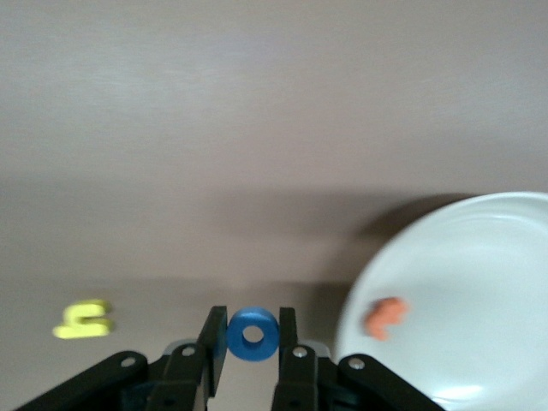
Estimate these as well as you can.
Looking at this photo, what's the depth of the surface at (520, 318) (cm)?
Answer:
22.3 centimetres, roughly.
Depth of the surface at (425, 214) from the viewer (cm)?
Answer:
Maybe 21.5 centimetres.
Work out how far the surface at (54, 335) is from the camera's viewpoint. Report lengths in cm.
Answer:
22.9 centimetres, roughly.
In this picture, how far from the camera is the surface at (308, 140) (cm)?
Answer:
It's 20.6 centimetres away.
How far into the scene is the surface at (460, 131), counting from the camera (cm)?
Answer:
Maybe 20.6 centimetres.
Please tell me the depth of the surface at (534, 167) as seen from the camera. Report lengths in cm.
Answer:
Its depth is about 21.0 centimetres.
